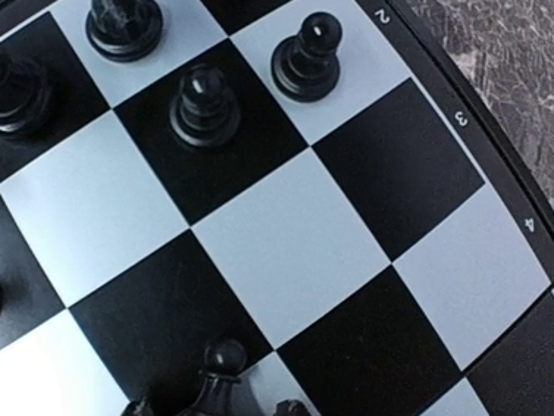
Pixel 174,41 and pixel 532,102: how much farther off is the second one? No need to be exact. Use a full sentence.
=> The depth gap between pixel 174,41 and the farther pixel 532,102 is 30mm.
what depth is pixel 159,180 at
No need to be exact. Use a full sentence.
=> Relative to the camera, pixel 159,180 sits at a depth of 104mm.
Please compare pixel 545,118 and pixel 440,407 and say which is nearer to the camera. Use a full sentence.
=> Depth-wise, of pixel 545,118 and pixel 440,407, the nearer is pixel 440,407.
